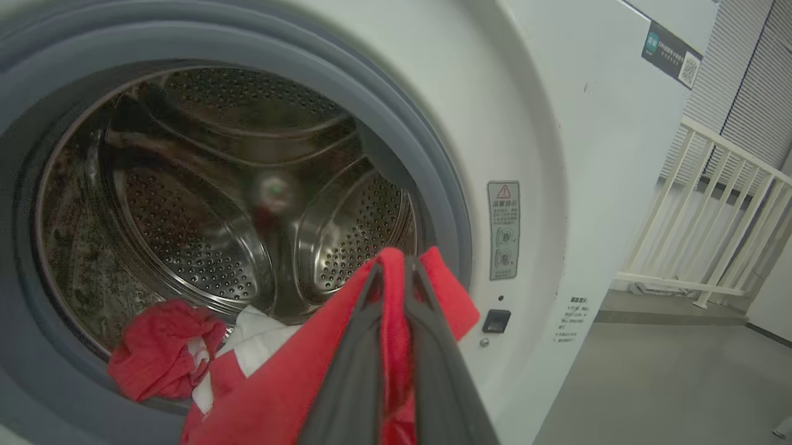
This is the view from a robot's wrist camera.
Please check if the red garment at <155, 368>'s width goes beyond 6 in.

Nope.

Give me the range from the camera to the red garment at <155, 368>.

10.5 in.

